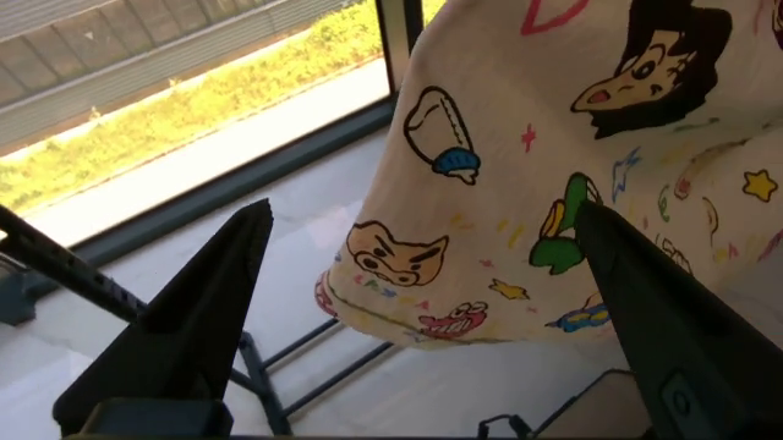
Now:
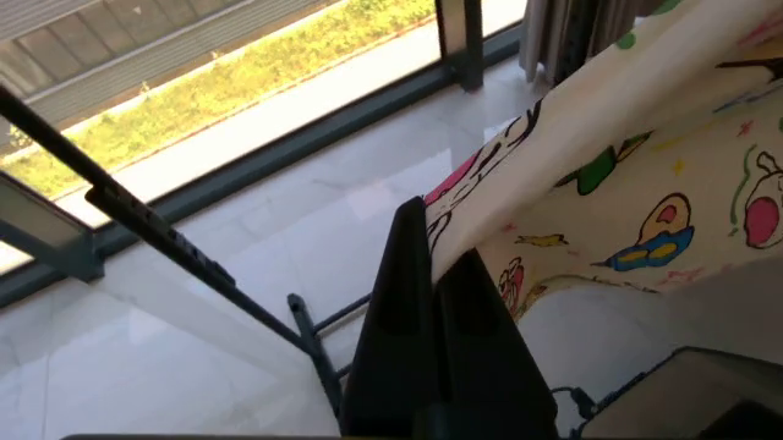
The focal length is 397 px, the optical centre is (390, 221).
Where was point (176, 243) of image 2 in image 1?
[103, 287]
